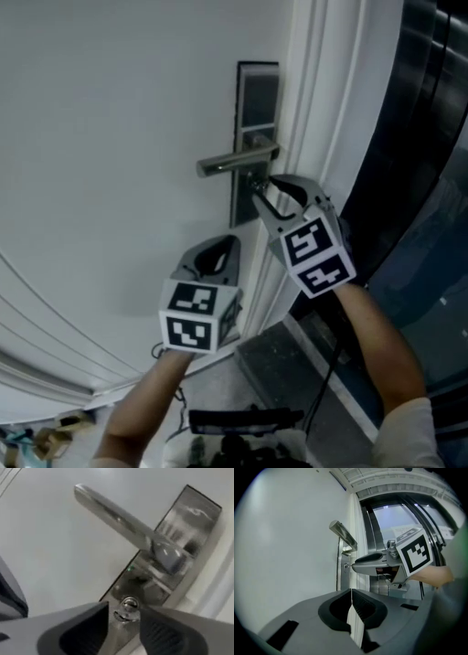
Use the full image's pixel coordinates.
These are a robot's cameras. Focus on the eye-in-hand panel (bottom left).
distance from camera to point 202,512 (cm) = 13.5
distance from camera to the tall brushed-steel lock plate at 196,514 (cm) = 13.7
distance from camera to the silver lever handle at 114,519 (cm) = 9.7
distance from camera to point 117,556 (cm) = 16.3
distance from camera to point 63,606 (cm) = 17.6
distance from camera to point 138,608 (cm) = 14.2
